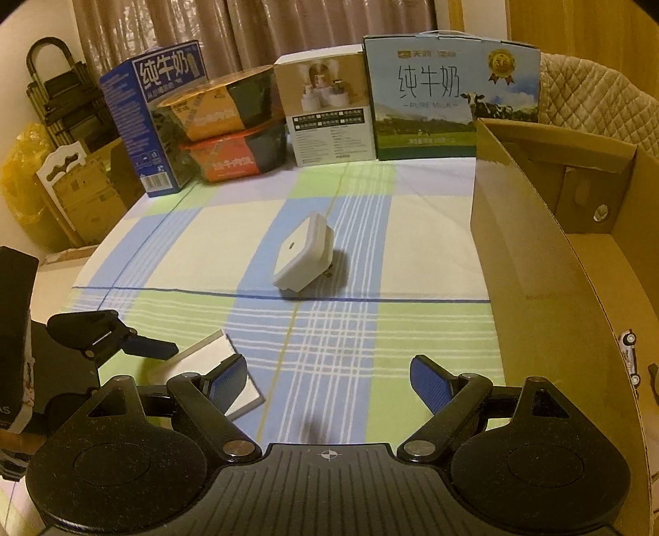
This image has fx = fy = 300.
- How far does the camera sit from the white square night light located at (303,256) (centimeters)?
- 25.3 cm
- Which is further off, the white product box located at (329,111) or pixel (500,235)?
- The white product box located at (329,111)
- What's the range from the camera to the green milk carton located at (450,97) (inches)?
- 14.3 in
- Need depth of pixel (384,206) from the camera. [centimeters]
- 36.8 cm
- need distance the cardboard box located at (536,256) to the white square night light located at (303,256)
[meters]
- 0.175 m
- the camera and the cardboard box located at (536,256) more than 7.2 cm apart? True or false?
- True
